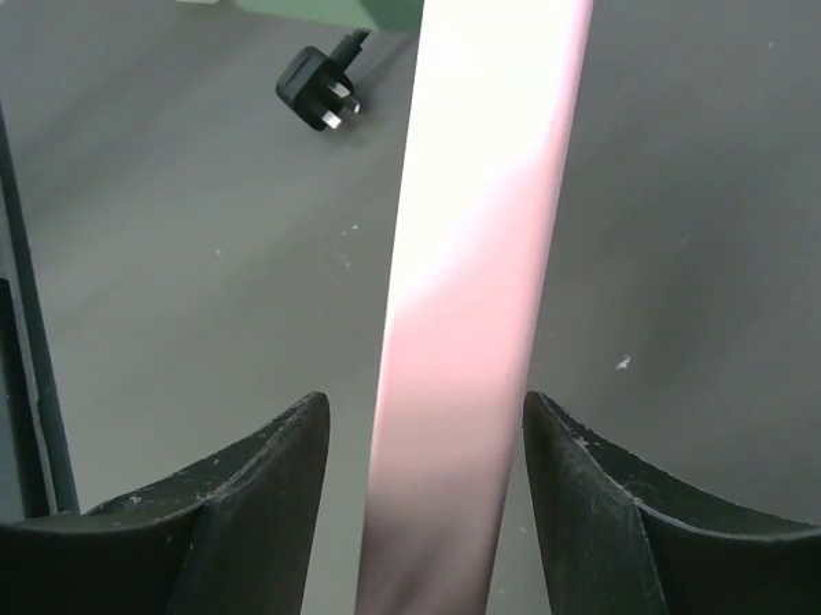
fingertips to the pink strip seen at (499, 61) along approach axis (cm):
3.5
Euclidean distance to the black plug from fingertips (cm):
21.8
gripper lateral delta to the pink strip (cm):
1.6 right
